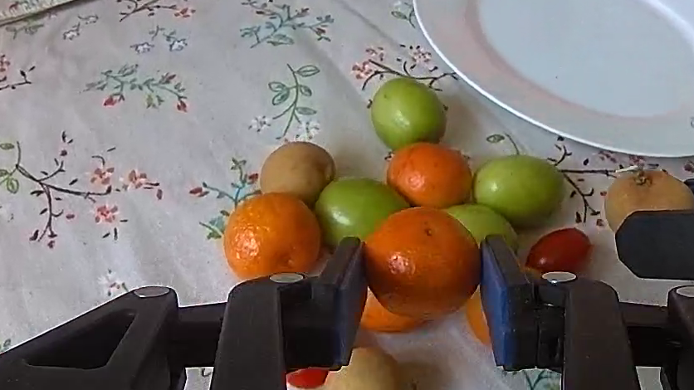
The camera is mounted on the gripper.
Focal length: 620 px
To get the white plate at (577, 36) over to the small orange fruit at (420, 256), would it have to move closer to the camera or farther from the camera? Closer.
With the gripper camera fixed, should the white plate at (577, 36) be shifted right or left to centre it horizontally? Left.
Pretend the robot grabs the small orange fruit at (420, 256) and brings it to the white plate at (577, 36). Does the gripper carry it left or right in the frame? Right.
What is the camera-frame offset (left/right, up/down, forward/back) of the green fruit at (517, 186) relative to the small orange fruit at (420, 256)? Right 0.035 meters, then up 0.005 meters, then forward 0.085 meters.
